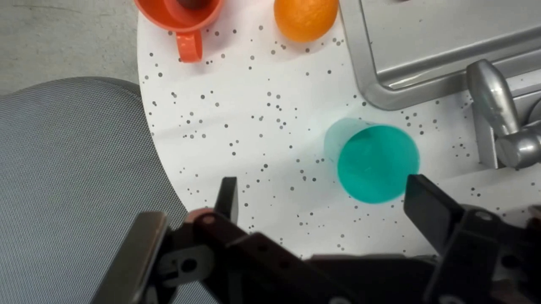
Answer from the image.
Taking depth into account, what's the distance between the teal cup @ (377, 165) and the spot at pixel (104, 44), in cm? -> 80.7 cm
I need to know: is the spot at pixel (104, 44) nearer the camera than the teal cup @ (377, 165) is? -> No.
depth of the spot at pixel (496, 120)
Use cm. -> 20.5 cm.
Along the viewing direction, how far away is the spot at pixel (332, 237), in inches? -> Roughly 10.6 in from the viewpoint.
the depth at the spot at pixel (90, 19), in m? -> It's about 0.763 m away.
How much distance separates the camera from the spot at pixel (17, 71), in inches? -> Maybe 31.3 in.
